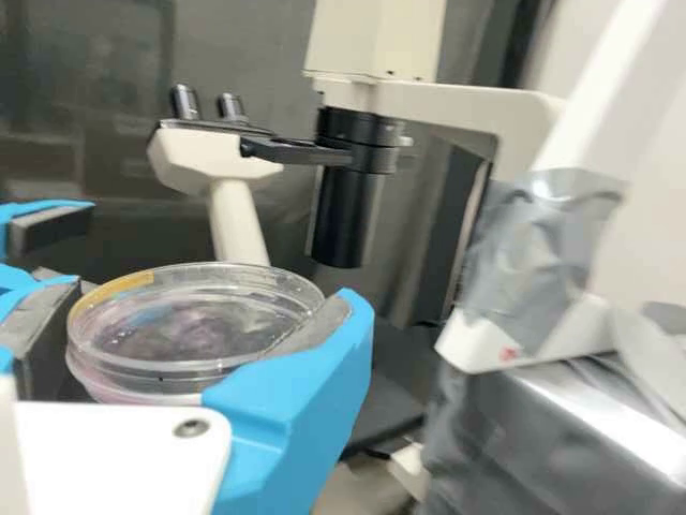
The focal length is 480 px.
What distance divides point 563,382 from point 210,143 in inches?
14.66

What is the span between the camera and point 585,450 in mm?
173

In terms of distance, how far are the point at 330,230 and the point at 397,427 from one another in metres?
0.130

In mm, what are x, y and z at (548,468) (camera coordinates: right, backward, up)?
(78, -184, -80)

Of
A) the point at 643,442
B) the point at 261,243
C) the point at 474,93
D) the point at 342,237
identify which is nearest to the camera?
the point at 643,442

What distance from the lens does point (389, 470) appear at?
0.915 ft

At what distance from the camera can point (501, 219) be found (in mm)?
196

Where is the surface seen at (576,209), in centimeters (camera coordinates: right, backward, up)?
(8.9, -18.5, 1.8)

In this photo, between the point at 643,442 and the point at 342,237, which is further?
the point at 342,237

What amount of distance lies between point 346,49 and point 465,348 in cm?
18.8

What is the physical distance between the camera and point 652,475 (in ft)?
0.512

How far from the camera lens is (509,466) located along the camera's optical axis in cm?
19.7

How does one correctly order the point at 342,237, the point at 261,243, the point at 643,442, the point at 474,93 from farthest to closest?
the point at 261,243 > the point at 342,237 > the point at 474,93 > the point at 643,442

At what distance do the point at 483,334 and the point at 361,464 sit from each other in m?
0.135

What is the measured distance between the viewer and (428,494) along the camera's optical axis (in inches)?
9.08

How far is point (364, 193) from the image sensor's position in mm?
308

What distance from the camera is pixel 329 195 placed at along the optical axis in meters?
0.311

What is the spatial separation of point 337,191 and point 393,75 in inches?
3.00

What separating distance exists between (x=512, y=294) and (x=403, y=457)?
13.4 centimetres

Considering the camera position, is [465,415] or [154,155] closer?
[465,415]

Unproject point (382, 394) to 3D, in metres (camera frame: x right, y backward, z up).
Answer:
(0.027, -0.326, -0.092)

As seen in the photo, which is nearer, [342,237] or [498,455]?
[498,455]

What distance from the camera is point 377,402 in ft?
1.035
